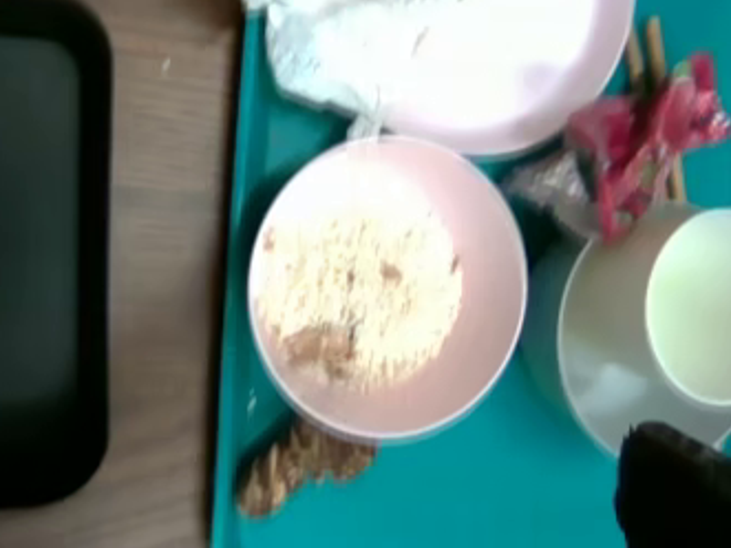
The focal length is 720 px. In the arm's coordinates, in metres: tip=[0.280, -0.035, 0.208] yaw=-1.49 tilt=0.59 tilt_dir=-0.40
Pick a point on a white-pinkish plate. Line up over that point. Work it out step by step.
White-pinkish plate: at (509, 74)
Spot straight below the gripper: (121, 302)
Offset right in the image ≈ 0.182 m
Offset up in the image ≈ 0.109 m
Image right, in the arm's axes = (cos(yaw), sin(yaw)) = (cos(-1.49), sin(-1.49)) = (0.081, -0.997)
Image up, in the arm's axes = (-sin(yaw), cos(yaw)) = (0.997, 0.081)
Move = offset right × image right + offset up × image up = 0.182 × (0.081, -0.997) + 0.109 × (0.997, 0.081) = (0.123, -0.173) m
New position = tip + move = (0.280, -0.035) + (0.123, -0.173) = (0.403, -0.208) m
Distance to move = √(0.123² + (-0.173)²) = 0.212 m
Lined up before the move (within 0.02 m)? 0.212 ≥ 0.02, so no
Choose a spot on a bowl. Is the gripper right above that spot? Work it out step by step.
Bowl: at (392, 414)
Spot straight below the gripper: (121, 302)
Offset right in the image ≈ 0.107 m
Offset up in the image ≈ -0.044 m
Image right, in the arm's axes = (cos(yaw), sin(yaw)) = (cos(-1.49), sin(-1.49)) = (0.081, -0.997)
Image up, in the arm's axes = (-sin(yaw), cos(yaw)) = (0.997, 0.081)
Move = offset right × image right + offset up × image up = 0.107 × (0.081, -0.997) + (-0.044) × (0.997, 0.081) = (-0.035, -0.110) m
New position = tip + move = (0.280, -0.035) + (-0.035, -0.110) = (0.245, -0.145) m
Distance to move = √((-0.035)² + (-0.110)²) = 0.115 m
Lined up (within 0.02 m)? 0.115 ≥ 0.02, so no
